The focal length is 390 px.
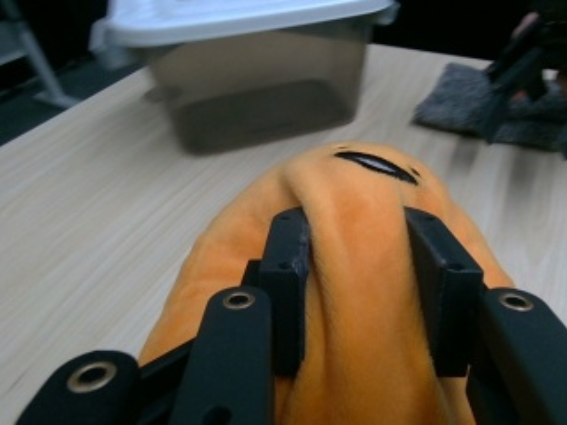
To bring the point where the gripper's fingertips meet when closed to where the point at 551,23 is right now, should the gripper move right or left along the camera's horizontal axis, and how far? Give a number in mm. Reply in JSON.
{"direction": "right", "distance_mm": 198}

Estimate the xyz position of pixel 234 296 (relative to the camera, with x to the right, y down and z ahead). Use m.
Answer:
(-0.009, 0.015, 0.072)

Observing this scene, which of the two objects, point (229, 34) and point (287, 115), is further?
point (287, 115)

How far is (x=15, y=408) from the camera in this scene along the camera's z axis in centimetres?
23.8

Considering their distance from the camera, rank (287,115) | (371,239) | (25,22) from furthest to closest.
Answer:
(25,22) → (287,115) → (371,239)

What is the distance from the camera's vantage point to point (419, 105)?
0.403 metres

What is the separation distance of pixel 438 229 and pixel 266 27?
0.891 ft

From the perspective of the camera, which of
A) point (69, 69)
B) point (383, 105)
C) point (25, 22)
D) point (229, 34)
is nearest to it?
point (229, 34)

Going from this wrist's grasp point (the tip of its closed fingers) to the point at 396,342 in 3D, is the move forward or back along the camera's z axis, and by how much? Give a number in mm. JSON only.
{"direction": "back", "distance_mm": 32}

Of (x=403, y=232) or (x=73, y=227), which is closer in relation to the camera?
(x=403, y=232)

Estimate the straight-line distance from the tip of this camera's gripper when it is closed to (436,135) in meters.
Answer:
0.329

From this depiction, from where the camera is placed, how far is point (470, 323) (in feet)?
0.240

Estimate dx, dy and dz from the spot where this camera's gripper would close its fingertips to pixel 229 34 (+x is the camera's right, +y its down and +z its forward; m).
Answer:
(-0.062, -0.148, 0.195)

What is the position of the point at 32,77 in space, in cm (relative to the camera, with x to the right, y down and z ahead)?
(-132.4, -72.1, 216.1)

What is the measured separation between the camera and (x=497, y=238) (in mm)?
290

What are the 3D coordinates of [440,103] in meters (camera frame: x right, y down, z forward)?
(0.170, -0.118, 0.403)

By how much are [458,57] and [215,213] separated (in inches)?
16.73

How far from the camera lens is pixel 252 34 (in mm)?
321

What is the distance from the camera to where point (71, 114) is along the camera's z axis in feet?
1.601

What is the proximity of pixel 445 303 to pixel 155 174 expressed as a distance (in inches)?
14.00

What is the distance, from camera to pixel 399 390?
0.252ft

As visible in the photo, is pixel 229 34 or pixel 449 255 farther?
pixel 229 34

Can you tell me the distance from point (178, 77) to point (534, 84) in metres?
0.313

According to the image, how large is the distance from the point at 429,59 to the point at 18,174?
20.33 inches

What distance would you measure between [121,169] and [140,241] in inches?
4.32

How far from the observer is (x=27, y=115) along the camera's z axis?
1.917 meters

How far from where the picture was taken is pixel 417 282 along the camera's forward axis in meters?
0.086
